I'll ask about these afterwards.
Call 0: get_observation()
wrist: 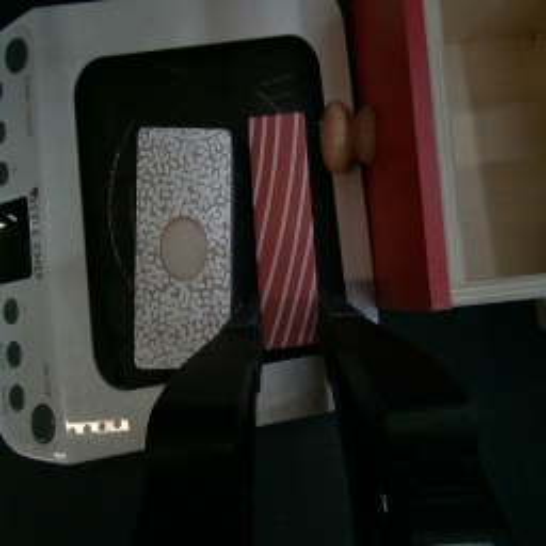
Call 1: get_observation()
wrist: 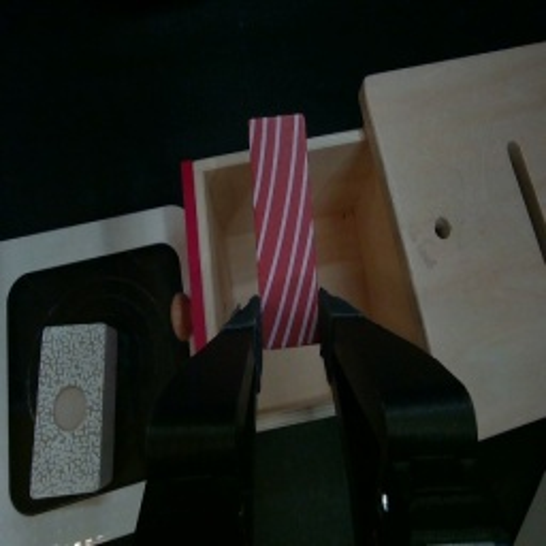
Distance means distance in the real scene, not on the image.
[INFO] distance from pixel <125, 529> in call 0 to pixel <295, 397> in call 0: 9.7 cm
